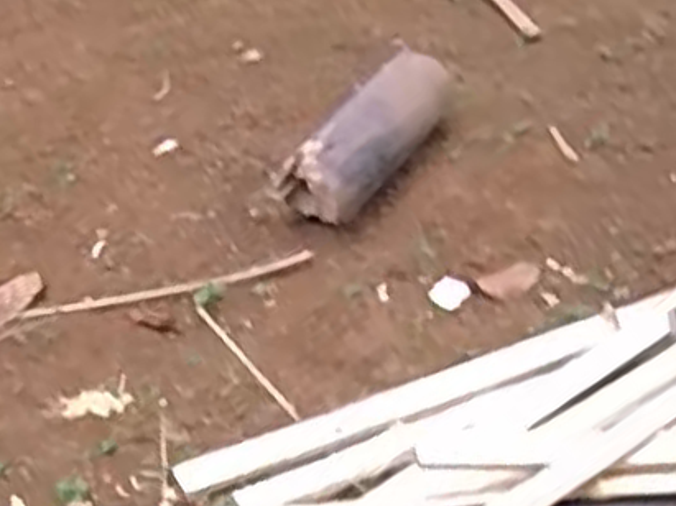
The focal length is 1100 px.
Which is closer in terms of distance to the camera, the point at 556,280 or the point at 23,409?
the point at 23,409

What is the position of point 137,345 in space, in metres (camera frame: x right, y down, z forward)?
(-0.222, 0.103, 1.209)

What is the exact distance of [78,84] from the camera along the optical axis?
1.671 meters

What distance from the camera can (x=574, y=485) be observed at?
0.878m

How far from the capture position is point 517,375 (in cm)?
113.3

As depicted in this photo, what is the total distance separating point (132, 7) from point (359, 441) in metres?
1.059

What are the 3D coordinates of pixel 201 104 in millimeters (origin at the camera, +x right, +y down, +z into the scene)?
(-200, -217, 1612)

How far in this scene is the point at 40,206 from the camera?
1.439 m

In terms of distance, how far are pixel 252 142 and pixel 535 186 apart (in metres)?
0.394

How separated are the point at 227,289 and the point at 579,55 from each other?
731 millimetres

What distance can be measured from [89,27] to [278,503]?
1.057 meters

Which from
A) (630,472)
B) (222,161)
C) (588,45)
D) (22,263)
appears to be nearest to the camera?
(630,472)

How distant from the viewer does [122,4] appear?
187.1 cm

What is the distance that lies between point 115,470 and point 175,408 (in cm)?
9.5

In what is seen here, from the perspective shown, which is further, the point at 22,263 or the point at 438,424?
the point at 22,263

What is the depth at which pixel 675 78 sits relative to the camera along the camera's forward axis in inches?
65.95

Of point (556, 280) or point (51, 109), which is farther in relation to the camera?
point (51, 109)

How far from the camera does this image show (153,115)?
158.9 cm

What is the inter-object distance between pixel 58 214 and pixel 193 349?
326 millimetres

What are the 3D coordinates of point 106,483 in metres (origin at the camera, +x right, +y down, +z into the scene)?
(-0.224, 0.223, 1.054)

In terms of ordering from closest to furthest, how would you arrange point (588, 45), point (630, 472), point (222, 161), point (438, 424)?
point (630, 472), point (438, 424), point (222, 161), point (588, 45)

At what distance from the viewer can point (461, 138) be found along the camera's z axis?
1.525 meters

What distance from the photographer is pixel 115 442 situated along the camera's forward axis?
1092mm
